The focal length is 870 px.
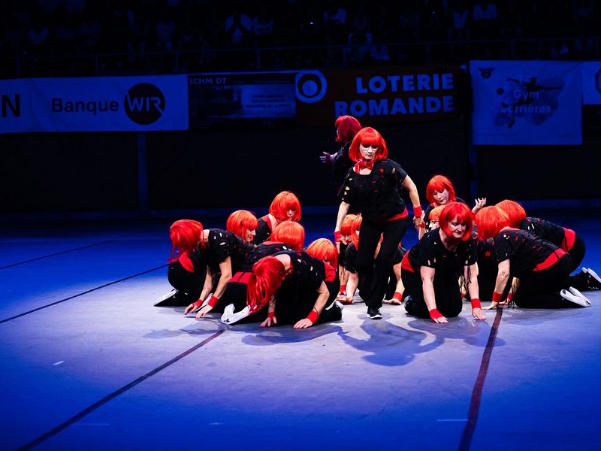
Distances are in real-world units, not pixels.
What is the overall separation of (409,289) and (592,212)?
441 inches

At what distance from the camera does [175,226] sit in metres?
7.52

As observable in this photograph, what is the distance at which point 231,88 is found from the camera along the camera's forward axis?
18858 millimetres

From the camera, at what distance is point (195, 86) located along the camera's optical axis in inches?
745

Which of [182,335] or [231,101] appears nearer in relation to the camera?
[182,335]

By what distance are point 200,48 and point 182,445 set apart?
15.9 metres

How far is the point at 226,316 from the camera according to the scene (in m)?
7.62

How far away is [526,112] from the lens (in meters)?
17.9

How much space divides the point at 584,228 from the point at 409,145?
204 inches

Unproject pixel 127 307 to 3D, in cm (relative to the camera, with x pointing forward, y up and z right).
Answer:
(861, -81, -169)

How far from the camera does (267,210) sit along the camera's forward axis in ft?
63.3

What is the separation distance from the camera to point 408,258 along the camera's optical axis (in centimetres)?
742

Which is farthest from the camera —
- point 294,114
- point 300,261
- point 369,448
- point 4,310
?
point 294,114

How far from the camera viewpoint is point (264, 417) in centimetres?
485

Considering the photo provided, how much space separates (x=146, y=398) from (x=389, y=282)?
3.81 meters

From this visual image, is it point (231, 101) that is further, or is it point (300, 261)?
point (231, 101)

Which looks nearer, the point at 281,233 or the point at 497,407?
the point at 497,407

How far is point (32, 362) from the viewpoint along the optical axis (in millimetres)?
6431

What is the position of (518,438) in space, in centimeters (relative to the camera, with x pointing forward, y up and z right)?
(428, -107, 109)

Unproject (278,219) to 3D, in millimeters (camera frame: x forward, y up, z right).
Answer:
(8643, 56, -218)

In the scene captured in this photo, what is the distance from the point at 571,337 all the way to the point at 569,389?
151cm

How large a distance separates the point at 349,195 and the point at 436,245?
0.93 meters

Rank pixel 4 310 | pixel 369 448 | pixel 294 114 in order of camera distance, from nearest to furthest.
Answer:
pixel 369 448 → pixel 4 310 → pixel 294 114
